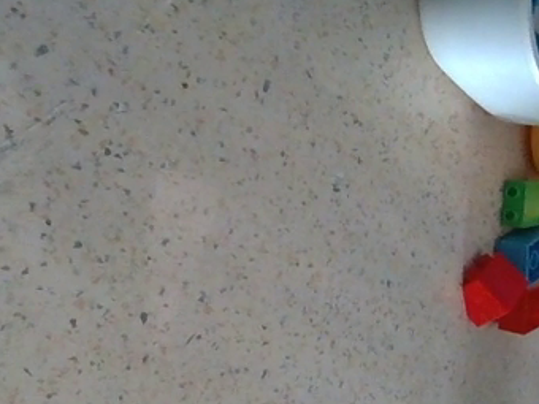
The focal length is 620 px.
Q1. If you counted objects on each side of the photo's vertical midline, which side's count, left or right, would leave out the cropped red lego at (492, 281)?
A1. Left.

Q2. Which way should the wrist camera pan, left or right, to bring the blue brick at (535, 249) to the middle of the image?
A2. Right.

